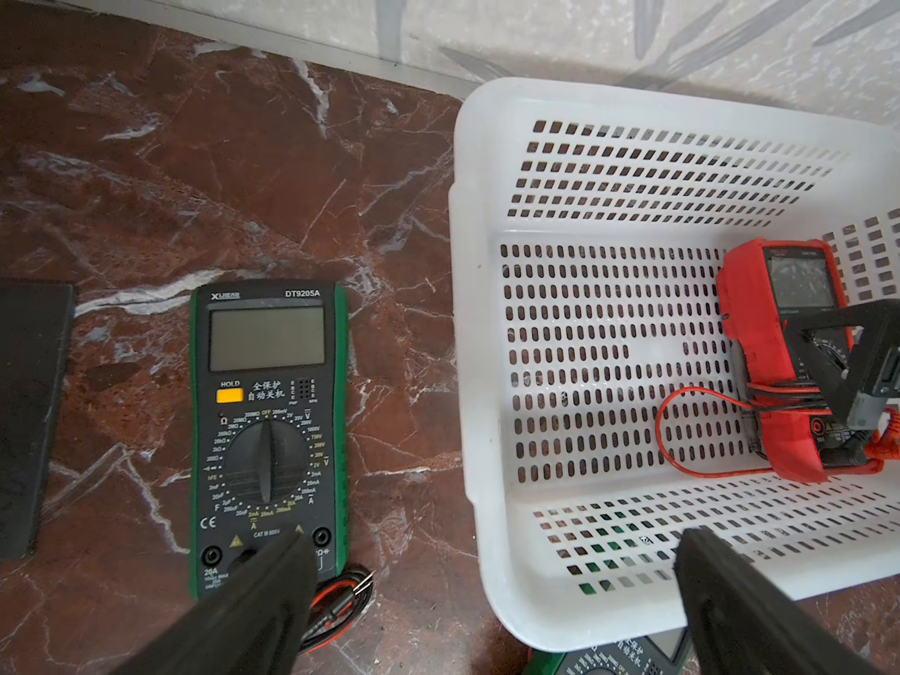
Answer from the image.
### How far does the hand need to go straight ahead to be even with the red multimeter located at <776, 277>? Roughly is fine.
22 cm

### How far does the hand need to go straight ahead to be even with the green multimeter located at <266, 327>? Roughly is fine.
15 cm

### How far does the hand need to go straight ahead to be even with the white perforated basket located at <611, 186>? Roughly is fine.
24 cm

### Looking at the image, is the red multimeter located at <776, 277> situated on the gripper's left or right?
right

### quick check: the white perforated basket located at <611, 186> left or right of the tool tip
right

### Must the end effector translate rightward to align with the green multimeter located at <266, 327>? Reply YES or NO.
NO

